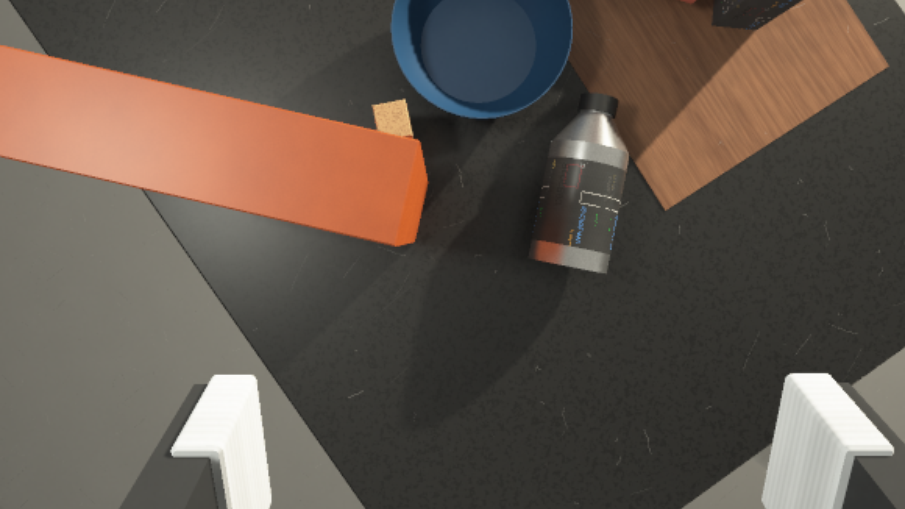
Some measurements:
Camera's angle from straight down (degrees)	2
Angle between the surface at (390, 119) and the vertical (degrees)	90
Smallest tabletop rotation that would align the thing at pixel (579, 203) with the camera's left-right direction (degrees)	79
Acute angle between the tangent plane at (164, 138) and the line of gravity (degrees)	90
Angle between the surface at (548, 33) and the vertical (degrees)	30
